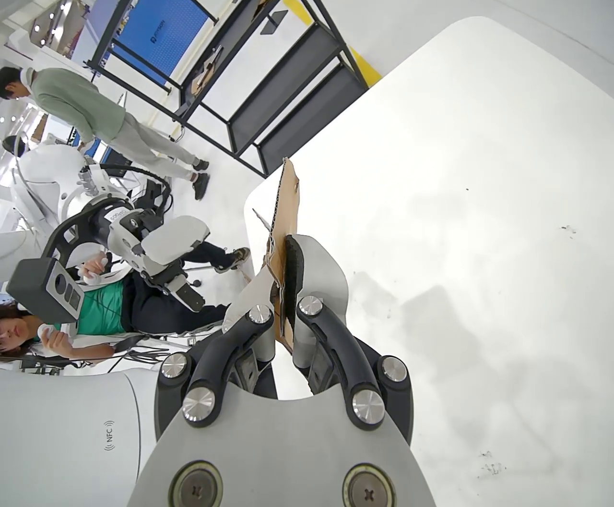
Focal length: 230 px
Query: Where along the depth axis is the spot at pixel (386, 240), counting from the camera (cm)?
Result: 35.5 cm.
Query: Q: distance between the spot at pixel (386, 240) and the spot at pixel (140, 393) (cm)?
Result: 46.4 cm.
Query: Taking the spot at pixel (308, 295) as the reference, how far behind it is the spot at pixel (376, 13) in depth (cm)?
Result: 126.2 cm.
Query: How far is the spot at pixel (315, 42) from me, looking through this camera (cm)?
Result: 103.0 cm.
Query: So how far away from us is the spot at pixel (421, 57) in this picture (cm)?
Result: 38.1 cm.
Query: Estimate depth: the spot at pixel (201, 158). (in cm)
Result: 245.4 cm.
